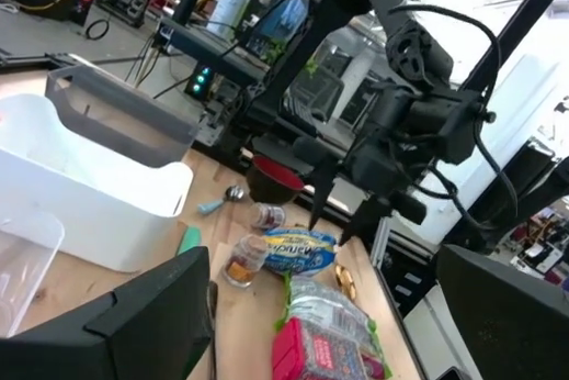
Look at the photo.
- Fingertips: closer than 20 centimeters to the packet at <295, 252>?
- Nope
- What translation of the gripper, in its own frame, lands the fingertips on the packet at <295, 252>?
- Left 0.7 centimeters / down 17.8 centimeters / forward 33.2 centimeters
